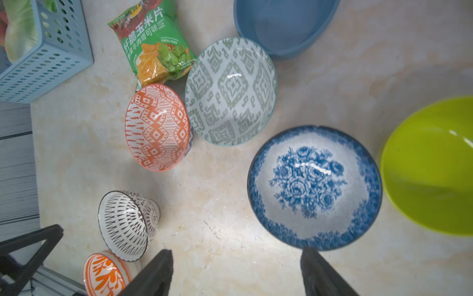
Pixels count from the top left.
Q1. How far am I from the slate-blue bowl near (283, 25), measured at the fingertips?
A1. 24.9 centimeters, roughly.

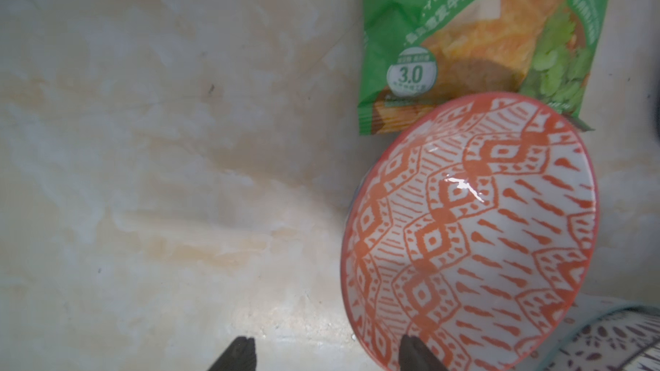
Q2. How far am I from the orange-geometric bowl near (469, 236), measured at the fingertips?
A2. 10.2 centimeters, roughly.

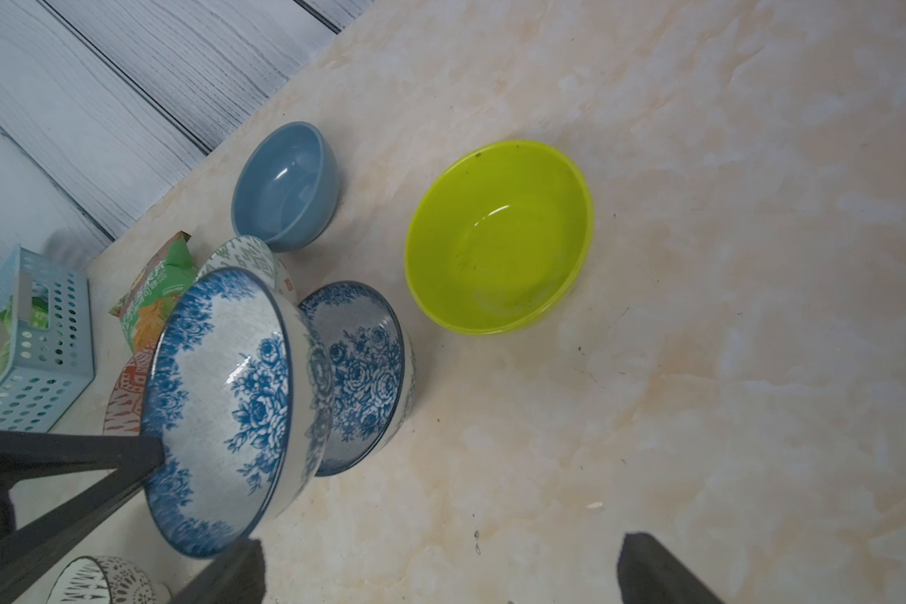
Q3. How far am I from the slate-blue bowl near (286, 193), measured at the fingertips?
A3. 36.6 centimeters, roughly.

